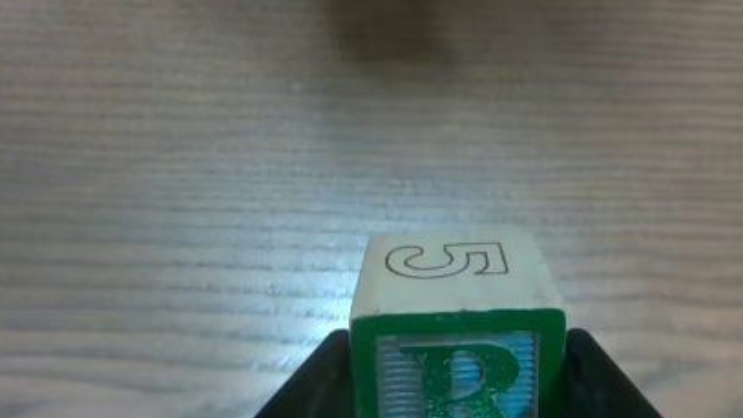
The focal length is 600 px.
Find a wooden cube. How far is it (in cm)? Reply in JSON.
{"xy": [457, 316], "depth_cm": 8.1}
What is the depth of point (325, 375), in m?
0.079
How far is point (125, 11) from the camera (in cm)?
17.5
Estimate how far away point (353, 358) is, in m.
0.082
